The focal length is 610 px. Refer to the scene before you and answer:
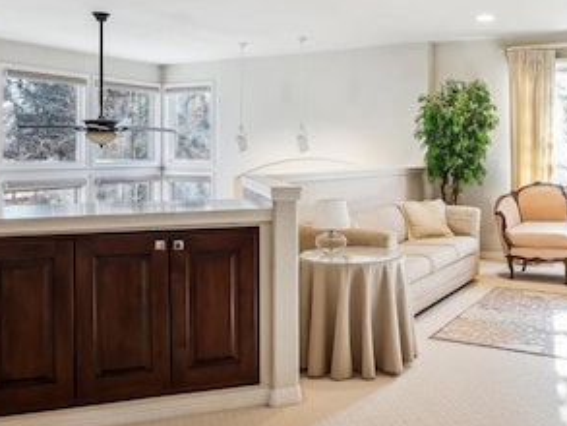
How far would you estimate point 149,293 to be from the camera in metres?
3.15

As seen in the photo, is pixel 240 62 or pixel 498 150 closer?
pixel 498 150

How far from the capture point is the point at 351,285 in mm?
3589

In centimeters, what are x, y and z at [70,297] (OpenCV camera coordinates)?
(-96, 37, 307)

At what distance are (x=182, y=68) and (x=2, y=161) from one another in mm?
2991

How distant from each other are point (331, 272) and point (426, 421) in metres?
1.00

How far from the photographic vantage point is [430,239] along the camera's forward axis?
5635mm

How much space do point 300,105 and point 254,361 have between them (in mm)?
5455

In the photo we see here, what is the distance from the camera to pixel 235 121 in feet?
29.3

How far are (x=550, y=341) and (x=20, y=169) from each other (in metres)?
6.26

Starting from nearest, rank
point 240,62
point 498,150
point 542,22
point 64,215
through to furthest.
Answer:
point 64,215
point 542,22
point 498,150
point 240,62

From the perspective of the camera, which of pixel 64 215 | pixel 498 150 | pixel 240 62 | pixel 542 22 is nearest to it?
pixel 64 215

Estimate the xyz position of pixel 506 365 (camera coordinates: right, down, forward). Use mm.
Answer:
(1363, 921, 3650)

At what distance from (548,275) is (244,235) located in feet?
13.2

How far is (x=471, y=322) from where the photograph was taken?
4.52 meters

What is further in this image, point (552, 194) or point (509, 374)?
point (552, 194)

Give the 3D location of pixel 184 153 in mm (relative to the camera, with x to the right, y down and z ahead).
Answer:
(-1449, -929, 9504)

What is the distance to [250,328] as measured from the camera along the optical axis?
3.26m

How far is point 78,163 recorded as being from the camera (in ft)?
27.5

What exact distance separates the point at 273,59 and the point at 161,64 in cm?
202

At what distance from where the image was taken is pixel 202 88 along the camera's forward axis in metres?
9.25

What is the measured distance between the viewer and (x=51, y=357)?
3087 millimetres
